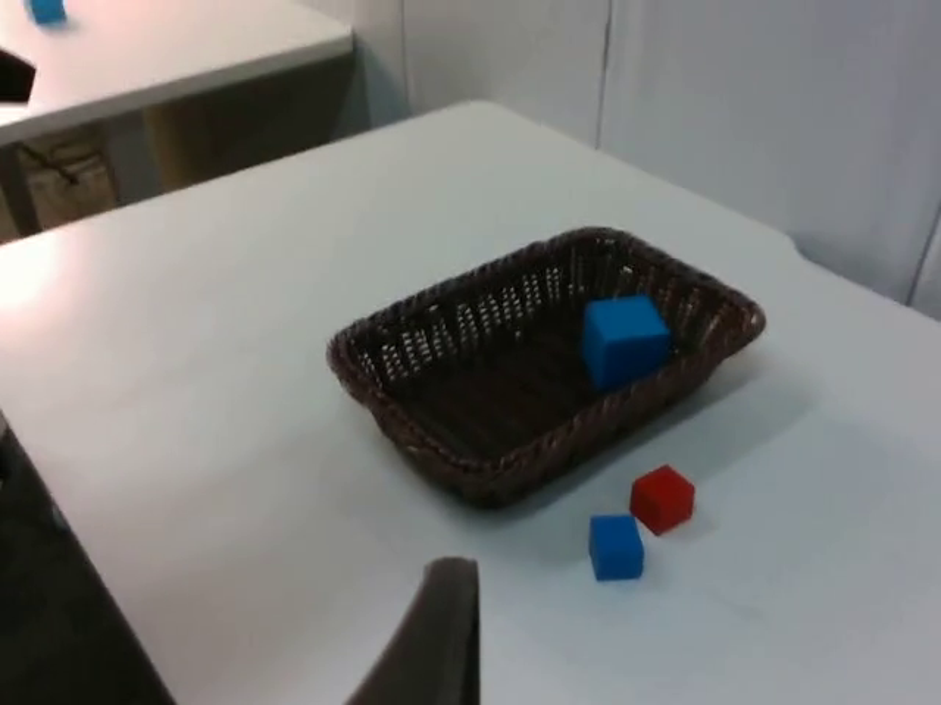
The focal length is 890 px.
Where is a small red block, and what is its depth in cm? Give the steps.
Pixel: (662, 495)
Endpoints: (640, 478), (683, 520)
Apparent span = √((683 - 640)² + (520 - 478)²) = 60 px
Real span ≈ 4.0 cm
Depth = focal length · real span / apparent span = 890 · 4.0 / 60 = 59.3 cm
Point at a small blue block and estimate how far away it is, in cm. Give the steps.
Pixel: (615, 547)
Endpoints: (615, 516), (618, 579)
Apparent span = √((618 - 615)² + (579 - 516)²) = 63 px
Real span ≈ 3.9 cm
Depth = focal length · real span / apparent span = 890 · 3.9 / 63 = 55.1 cm
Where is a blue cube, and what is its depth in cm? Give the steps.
Pixel: (625, 338)
Endpoints: (583, 352), (665, 325)
Apparent span = √((665 - 583)² + (352 - 325)²) = 86 px
Real span ≈ 6.7 cm
Depth = focal length · real span / apparent span = 890 · 6.7 / 86 = 69.3 cm
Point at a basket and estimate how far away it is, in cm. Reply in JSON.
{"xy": [468, 373], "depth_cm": 70.9}
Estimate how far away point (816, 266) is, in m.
0.854
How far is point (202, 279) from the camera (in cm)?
83.8
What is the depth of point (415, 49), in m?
1.263
